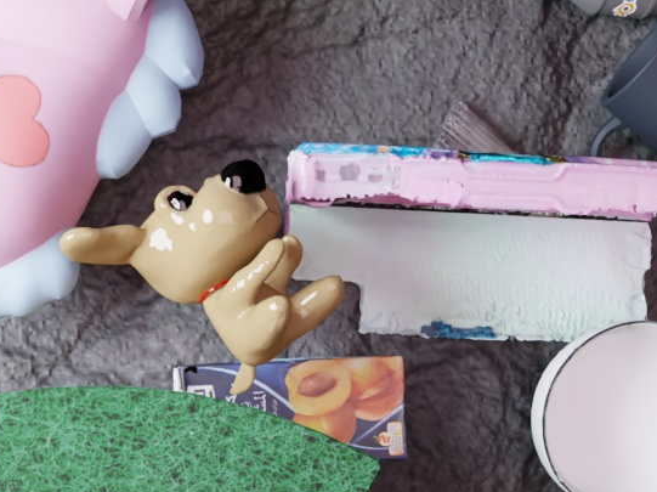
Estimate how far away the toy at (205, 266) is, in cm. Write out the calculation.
Edge pixels: (86, 226), (237, 394)
True size ≈ 11.8 cm
Size in pixels = √((237 − 86)² + (394 − 226)²) = 226 px
Focal length ≈ 1110 px
Distance from the camera = focal length × true size ÷ size in pixels = 1110 × 11.8 ÷ 226 = 58.0 cm
